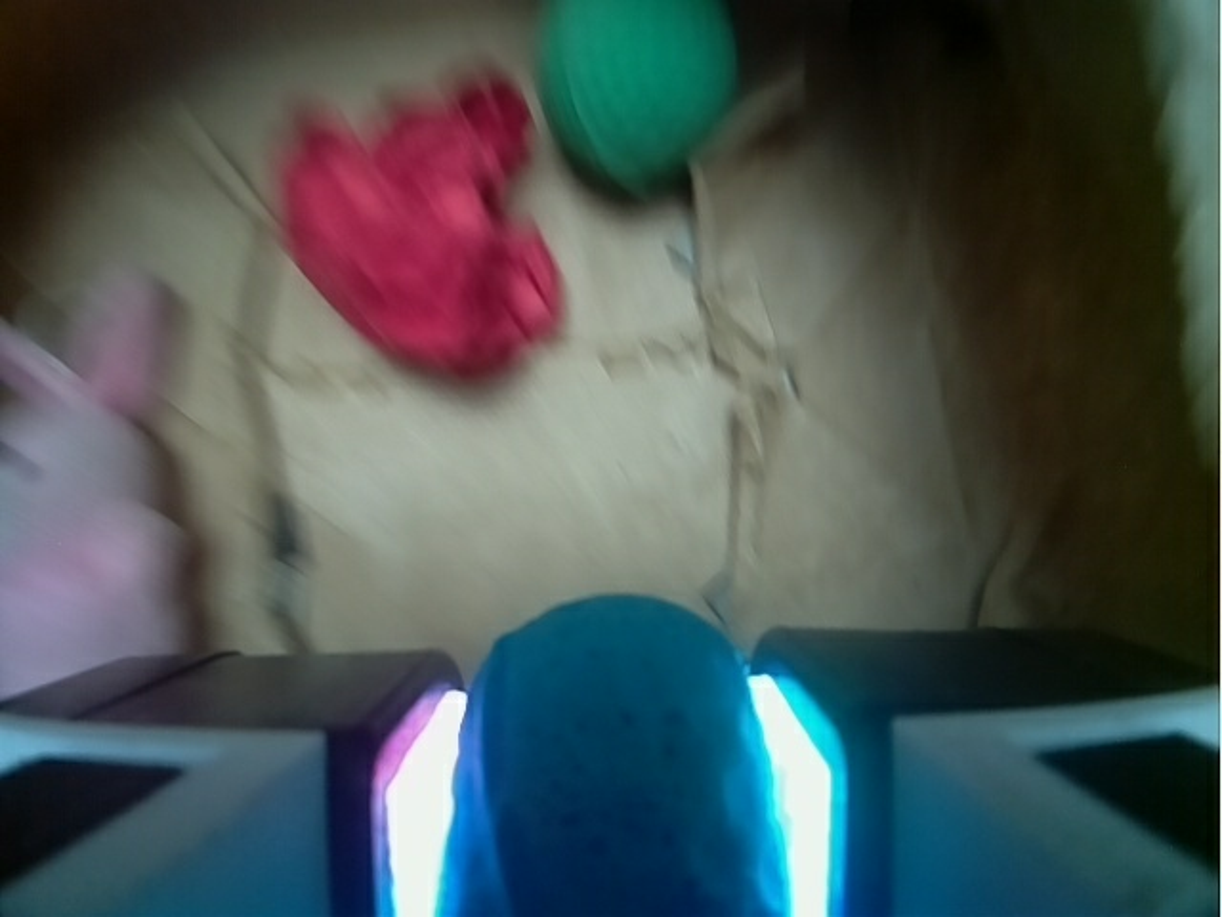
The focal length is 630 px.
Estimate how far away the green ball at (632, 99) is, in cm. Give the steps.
Physical size: about 3.9 cm
Opposite edges: (541, 99), (732, 99)
Apparent size = 732 - 541 = 191 px
Distance from the camera = focal length * physical size / apparent size = 630 * 3.9 / 191 = 12.9 cm
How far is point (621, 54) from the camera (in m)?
0.114
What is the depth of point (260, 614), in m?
0.142
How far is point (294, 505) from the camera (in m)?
0.144
